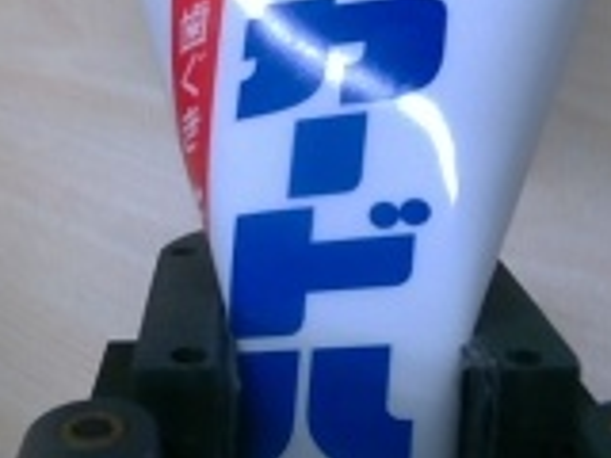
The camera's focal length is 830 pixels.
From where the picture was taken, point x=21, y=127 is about 23.1 cm away.
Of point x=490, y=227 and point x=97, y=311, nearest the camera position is point x=490, y=227.
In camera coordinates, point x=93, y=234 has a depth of 21.1 cm.
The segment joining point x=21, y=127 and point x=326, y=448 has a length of 17.9 cm.
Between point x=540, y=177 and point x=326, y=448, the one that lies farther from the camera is point x=540, y=177.
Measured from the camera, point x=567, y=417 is 7.6 cm away.
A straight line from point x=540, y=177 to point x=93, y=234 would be 11.0 cm long.
